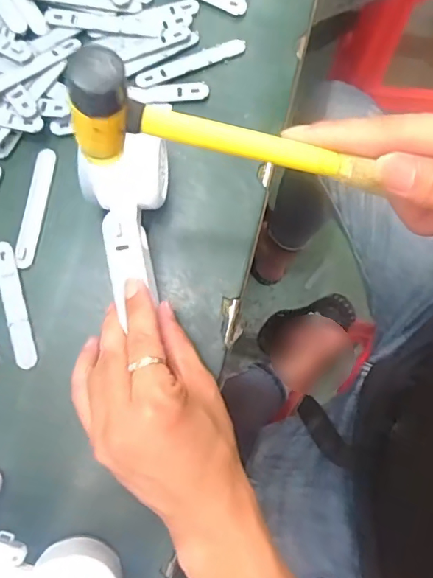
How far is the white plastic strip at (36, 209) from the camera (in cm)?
37.1
